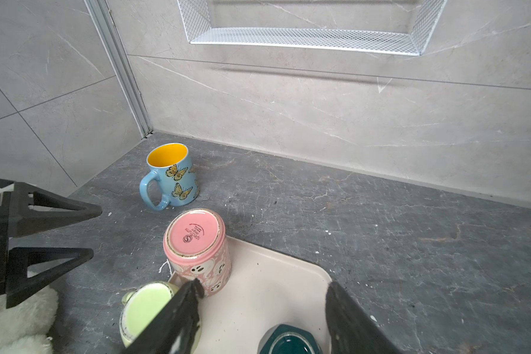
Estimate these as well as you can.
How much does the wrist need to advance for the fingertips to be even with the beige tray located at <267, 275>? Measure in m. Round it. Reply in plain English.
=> To be level with the beige tray located at <267, 275>, the gripper must still advance 0.18 m.
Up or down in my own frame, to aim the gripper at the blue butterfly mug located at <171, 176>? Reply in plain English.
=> In the end effector's frame, pointing straight at the blue butterfly mug located at <171, 176> requires the gripper to move down.
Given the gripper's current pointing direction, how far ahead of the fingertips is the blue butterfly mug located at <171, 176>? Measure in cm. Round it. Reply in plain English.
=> Measured along the approach axis, the fingertips are short of the blue butterfly mug located at <171, 176> by 31 cm.
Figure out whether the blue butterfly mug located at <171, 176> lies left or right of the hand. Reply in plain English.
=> For alignment with the blue butterfly mug located at <171, 176>, the direction of travel is left.
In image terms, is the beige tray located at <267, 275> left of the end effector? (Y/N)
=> N
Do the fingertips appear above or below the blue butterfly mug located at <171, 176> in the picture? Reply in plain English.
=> In the picture, the fingertips are below the blue butterfly mug located at <171, 176>.
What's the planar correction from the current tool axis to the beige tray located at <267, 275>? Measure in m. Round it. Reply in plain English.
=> The alignment correction needed for the beige tray located at <267, 275> in the gripper's own frame is 0.01 m to the right and 0.22 m down.
